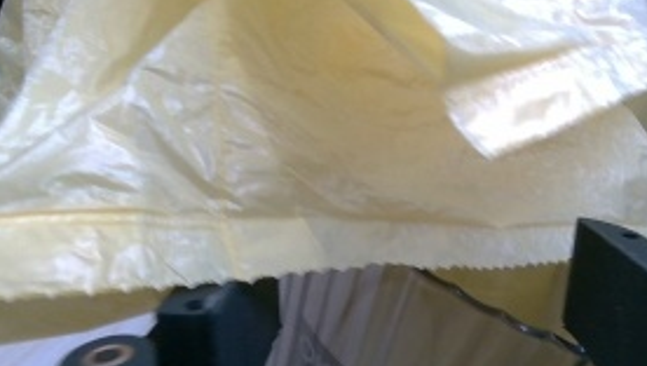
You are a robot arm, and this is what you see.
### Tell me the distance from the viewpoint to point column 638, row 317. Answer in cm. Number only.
7

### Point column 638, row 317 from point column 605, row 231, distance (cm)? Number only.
2

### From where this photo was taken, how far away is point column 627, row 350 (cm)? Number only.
8

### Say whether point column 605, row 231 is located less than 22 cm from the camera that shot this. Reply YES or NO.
YES

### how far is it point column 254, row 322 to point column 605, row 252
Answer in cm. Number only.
6

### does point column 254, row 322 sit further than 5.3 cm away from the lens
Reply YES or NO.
YES

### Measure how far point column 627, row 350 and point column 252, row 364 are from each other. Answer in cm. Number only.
6

